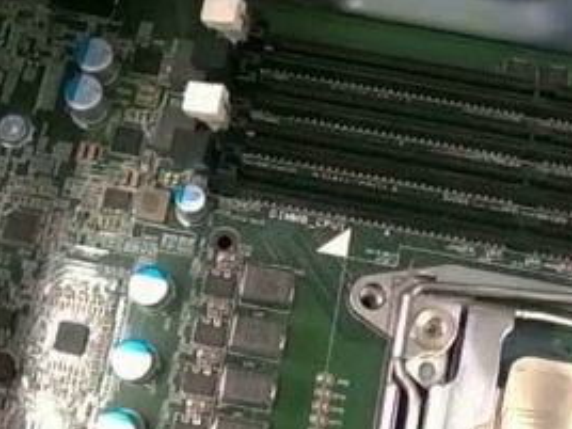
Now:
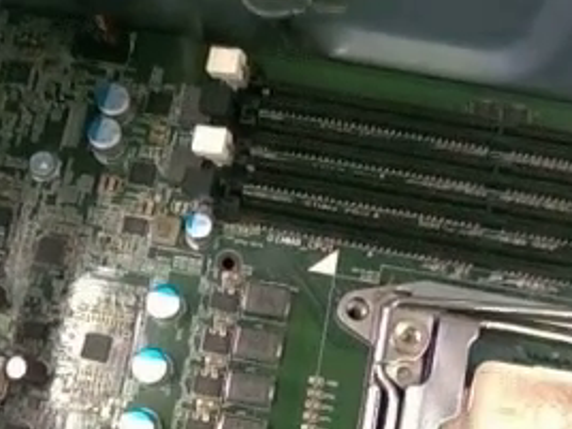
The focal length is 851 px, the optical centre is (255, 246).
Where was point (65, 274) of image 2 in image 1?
[36, 253]
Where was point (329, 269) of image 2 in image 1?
[340, 251]
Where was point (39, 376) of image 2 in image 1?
[5, 371]
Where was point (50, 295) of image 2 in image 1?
[19, 278]
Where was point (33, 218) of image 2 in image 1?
[1, 190]
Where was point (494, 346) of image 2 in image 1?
[530, 340]
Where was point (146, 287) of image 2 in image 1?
[129, 269]
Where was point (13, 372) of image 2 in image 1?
out of view
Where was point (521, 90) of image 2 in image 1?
[561, 49]
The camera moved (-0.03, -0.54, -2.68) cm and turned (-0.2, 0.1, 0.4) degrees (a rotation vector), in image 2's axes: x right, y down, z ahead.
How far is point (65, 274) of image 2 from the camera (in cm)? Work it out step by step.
Match in image 1: (36, 253)
Lens distortion: small
Corrected for the turn = (36, 253) rotated by (0.2, -0.1, -0.4) degrees = (34, 252)
Shift in x = 34 - 65 = -31 px
Pixels from centre = 34 - 255 = -221 px
Depth = (focal length * move right - pixels from centre * move ahead) / shift = (851 * (-0.03) - (-221) * (-2.68)) / (-31) = (-25.53 - 592.28) / (-31) = -617.81 / (-31) = 19.9 cm
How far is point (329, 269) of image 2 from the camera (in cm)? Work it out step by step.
Match in image 1: (340, 251)
Lens distortion: small
Corrected for the turn = (340, 251) rotated by (0.2, -0.1, -0.4) degrees = (339, 247)
Shift in y = 247 - 269 = -22 px
Pixels from centre = 247 - 246 = 1 px
Depth = (focal length * move down - pixels from centre * move ahead) / shift = (851 * (-0.54) - 1 * (-2.68)) / (-22) = (-459.54 - (-2.68)) / (-22) = -456.86 / (-22) = 20.8 cm
